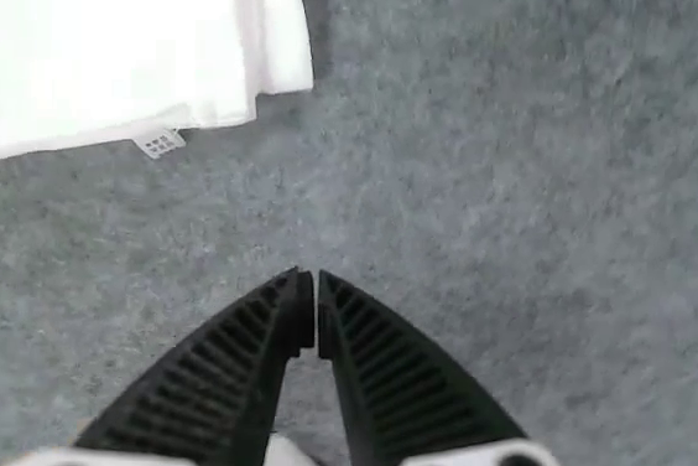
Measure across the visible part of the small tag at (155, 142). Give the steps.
Physical size ≈ 1.4 cm
Edges: (142, 149), (178, 132)
Size in pixels = √((178 − 142)² + (149 − 132)²) = 40 px
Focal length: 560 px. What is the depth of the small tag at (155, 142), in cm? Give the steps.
Distance = focal length × physical size / size in pixels = 560 × 1.4 / 40 = 19.6 cm
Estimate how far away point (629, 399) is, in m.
0.24
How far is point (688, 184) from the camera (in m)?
0.21
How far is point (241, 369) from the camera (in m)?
0.10
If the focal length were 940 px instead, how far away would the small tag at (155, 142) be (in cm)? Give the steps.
Distance = focal length × physical size / size in pixels = 940 × 1.4 / 40 = 32.9 cm
